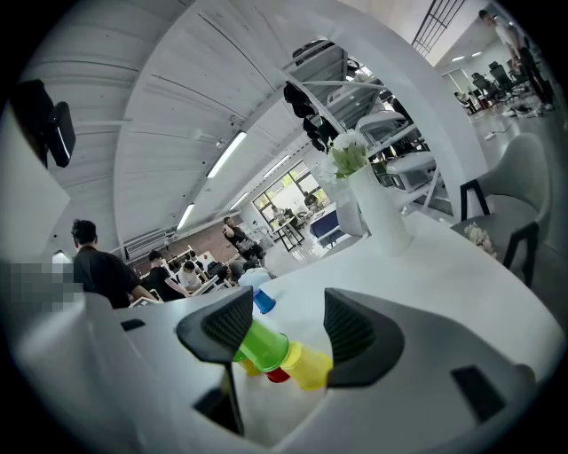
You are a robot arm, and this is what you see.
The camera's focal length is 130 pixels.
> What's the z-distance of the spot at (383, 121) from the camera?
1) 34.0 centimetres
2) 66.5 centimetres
2) 66.5 centimetres
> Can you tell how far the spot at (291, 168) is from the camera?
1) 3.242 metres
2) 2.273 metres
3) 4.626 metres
3) 4.626 metres
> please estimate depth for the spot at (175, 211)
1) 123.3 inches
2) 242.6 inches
1) 123.3 inches
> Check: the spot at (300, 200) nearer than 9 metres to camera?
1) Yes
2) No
1) Yes
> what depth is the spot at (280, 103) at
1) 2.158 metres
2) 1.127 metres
1) 2.158 metres
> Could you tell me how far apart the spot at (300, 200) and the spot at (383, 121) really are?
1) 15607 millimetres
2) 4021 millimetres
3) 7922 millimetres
2) 4021 millimetres
